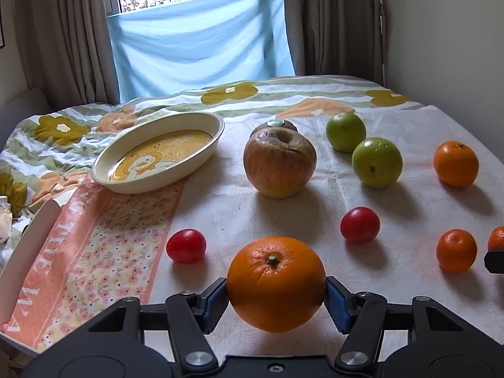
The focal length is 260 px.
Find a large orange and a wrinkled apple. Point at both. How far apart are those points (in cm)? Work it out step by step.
Large orange: at (277, 283), depth ≈ 12.0 cm
Wrinkled apple: at (279, 161), depth ≈ 22.4 cm
Difference across the image ≈ 8.1 cm
Depth difference = 22.4 - 12.0 = 10.4 cm
Straight-line distance = √(difference across the image² + depth difference²) = √(8.1² + 10.4²) = 13.2 cm
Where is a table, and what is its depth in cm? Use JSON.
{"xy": [458, 203], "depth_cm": 23.9}
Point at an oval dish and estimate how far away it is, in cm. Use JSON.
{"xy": [159, 154], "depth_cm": 34.8}
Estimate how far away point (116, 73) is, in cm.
123.9
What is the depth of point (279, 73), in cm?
148.6
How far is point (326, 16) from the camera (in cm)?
110.3
